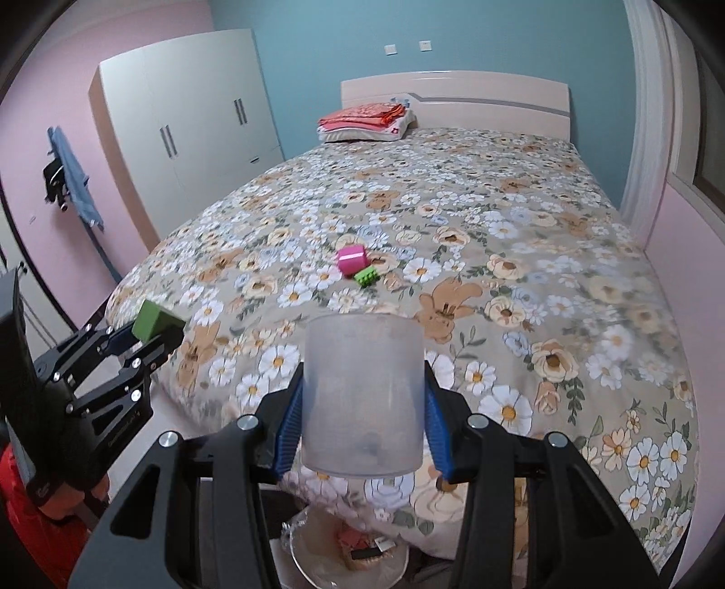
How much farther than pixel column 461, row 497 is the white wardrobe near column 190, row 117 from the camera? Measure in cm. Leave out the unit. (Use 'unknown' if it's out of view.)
129.6

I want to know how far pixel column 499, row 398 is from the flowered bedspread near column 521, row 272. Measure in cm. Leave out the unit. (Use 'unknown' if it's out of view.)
29.6

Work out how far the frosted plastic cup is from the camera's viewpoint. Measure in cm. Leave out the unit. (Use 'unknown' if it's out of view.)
8.1

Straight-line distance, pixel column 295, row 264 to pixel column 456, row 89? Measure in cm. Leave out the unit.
183.0

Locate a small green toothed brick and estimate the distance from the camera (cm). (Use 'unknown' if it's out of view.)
column 365, row 274, 54.9 cm

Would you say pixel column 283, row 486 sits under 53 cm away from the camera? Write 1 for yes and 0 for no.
1

